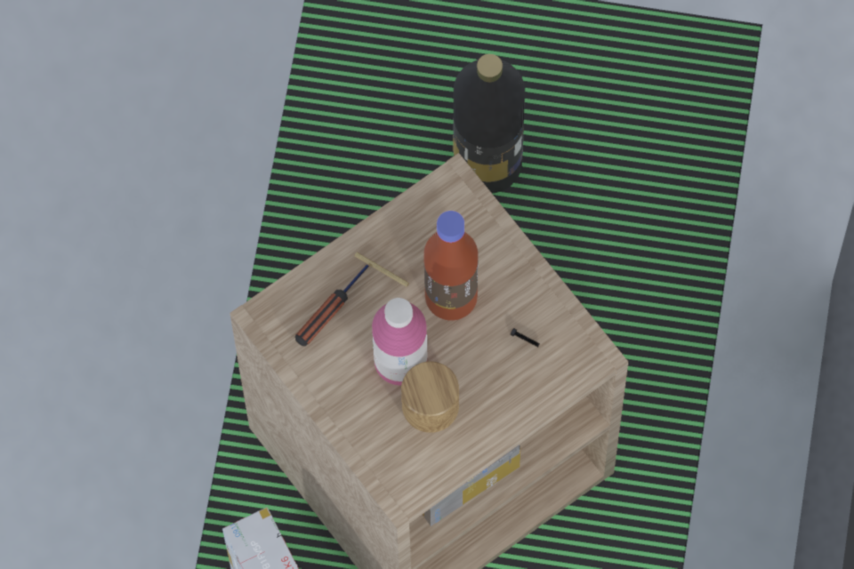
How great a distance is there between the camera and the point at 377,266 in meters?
4.302

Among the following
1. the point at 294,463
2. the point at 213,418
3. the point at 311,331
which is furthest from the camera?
the point at 213,418

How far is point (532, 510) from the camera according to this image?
4.634 metres

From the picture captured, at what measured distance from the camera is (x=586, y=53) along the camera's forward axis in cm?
486.0

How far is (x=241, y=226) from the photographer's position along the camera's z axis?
18.943 ft

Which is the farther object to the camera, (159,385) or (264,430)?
(159,385)

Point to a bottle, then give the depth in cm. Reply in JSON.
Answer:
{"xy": [398, 340], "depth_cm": 413.6}

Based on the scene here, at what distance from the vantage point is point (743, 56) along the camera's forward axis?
4.857 meters

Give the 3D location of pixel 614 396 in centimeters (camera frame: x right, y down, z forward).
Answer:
(21.6, 12.9, 435.2)

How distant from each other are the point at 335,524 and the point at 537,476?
0.281m

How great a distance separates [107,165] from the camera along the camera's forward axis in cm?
581.0

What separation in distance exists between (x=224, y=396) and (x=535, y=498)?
3.718 ft

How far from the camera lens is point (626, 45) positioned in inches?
191.48

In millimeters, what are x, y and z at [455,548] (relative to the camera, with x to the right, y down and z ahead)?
(35, 324, 4619)

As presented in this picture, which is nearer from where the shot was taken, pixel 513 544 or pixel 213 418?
pixel 513 544

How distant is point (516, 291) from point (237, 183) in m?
1.561

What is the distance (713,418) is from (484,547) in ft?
3.641

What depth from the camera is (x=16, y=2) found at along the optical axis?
5.905m
